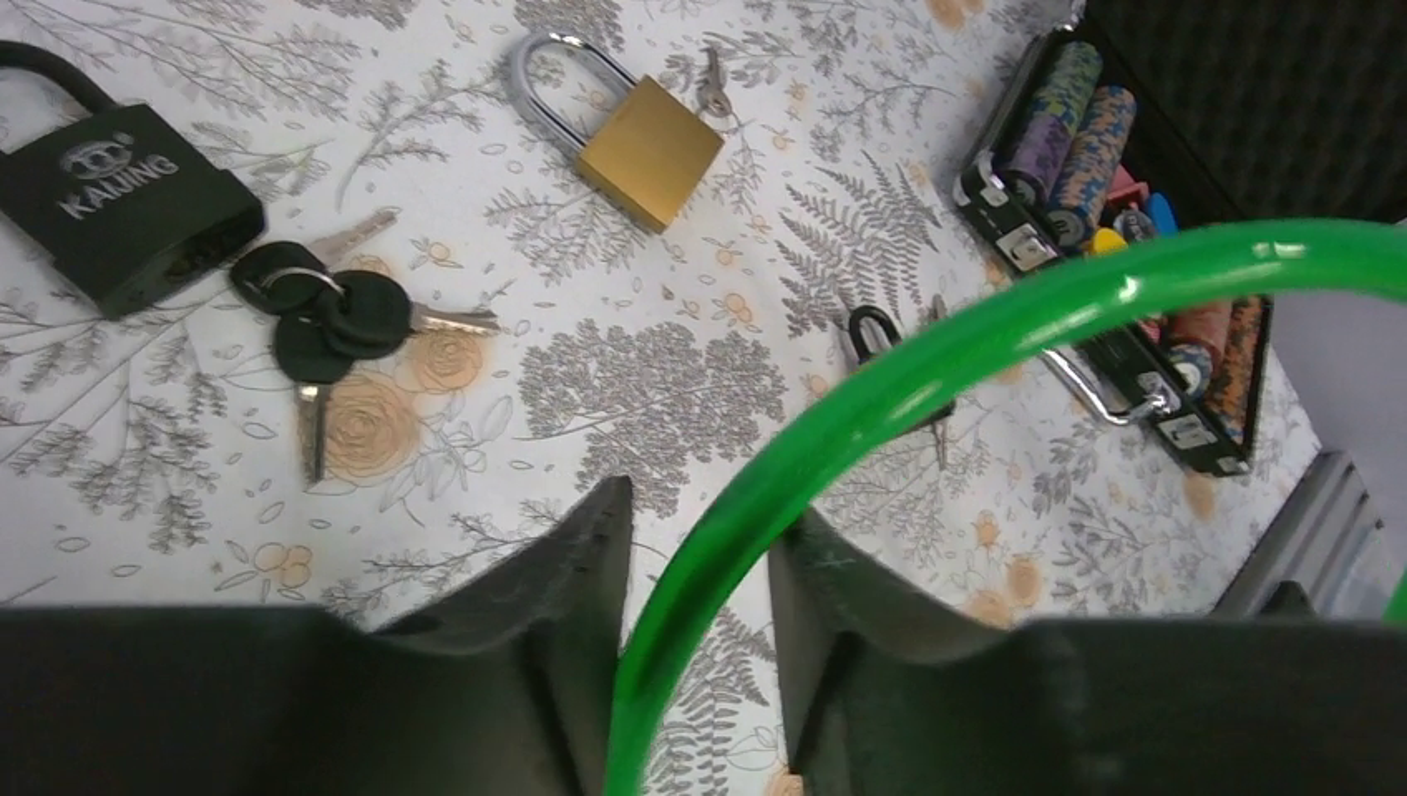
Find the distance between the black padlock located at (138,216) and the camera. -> 212 millimeters
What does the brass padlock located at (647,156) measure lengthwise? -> 101 millimeters
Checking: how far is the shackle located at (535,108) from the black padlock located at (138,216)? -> 156 millimeters
